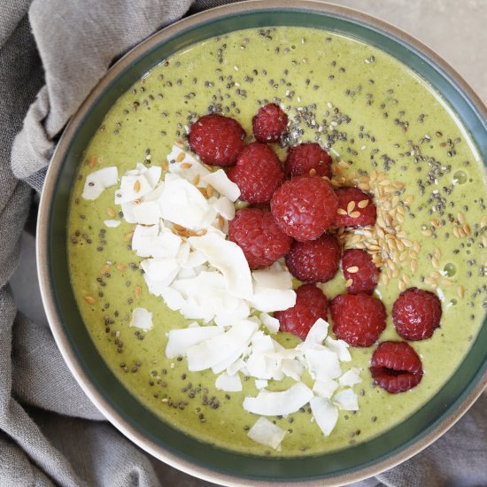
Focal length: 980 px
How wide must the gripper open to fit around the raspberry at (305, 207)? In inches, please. 0.7
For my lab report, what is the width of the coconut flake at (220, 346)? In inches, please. 0.4
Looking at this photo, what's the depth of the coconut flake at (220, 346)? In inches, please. 11.7
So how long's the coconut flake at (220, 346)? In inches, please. 0.9
